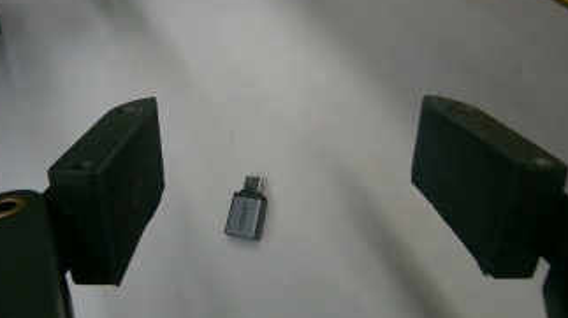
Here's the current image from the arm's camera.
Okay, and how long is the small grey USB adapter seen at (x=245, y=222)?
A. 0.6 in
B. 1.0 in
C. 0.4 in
B
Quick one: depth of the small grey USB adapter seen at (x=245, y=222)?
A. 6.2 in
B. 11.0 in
A
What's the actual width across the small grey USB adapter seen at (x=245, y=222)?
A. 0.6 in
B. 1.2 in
A
